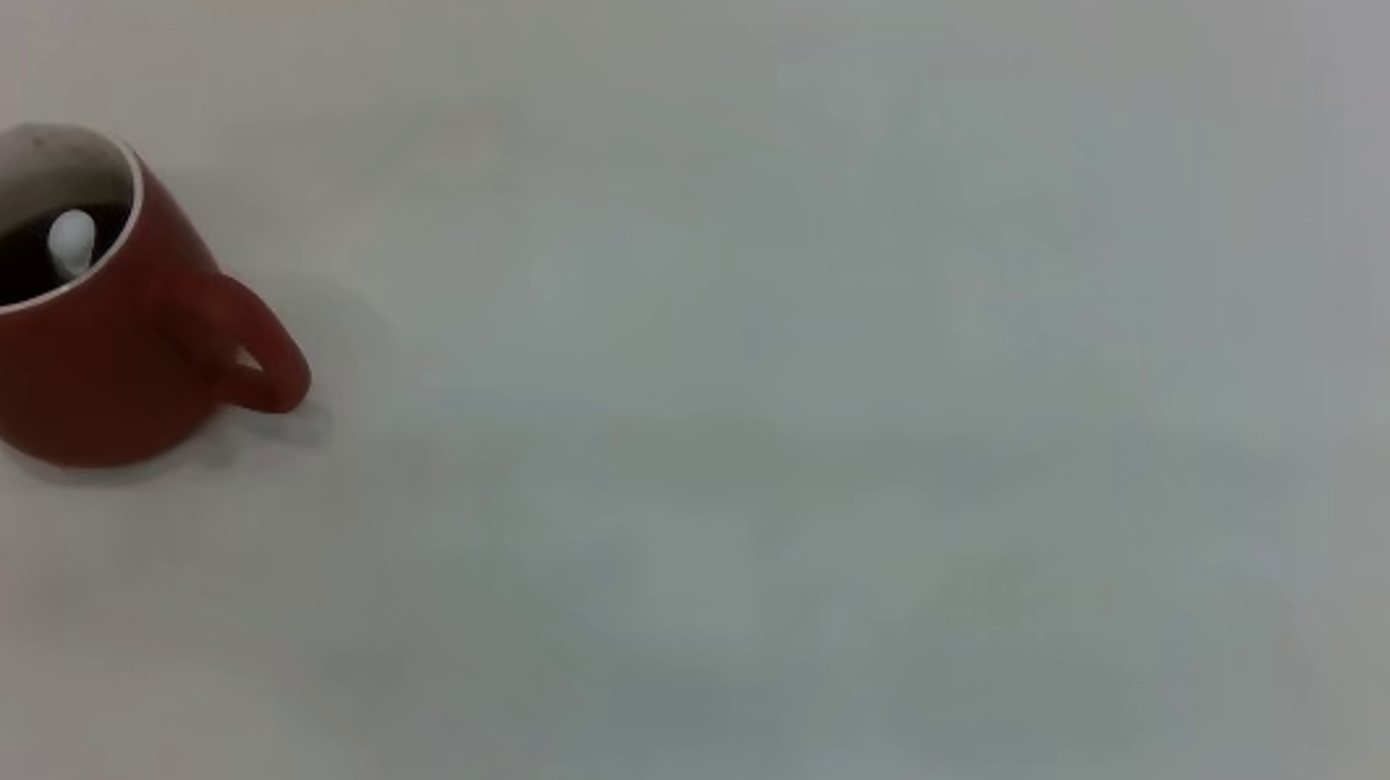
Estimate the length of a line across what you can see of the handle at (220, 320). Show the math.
True size ≈ 6.1 cm
Endpoints: (183, 270), (287, 411)
Size in pixels = √((287 - 183)² + (411 - 270)²) = 175 px
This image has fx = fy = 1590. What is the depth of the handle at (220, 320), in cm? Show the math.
Depth = focal length × true size / size in pixels = 1590 × 6.1 / 175 = 55.4 cm
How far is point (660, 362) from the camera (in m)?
0.59
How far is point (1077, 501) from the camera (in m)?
0.56
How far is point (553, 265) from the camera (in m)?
0.61
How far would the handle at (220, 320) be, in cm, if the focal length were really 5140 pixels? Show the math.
Depth = focal length × true size / size in pixels = 5140 × 6.1 / 175 = 179.2 cm
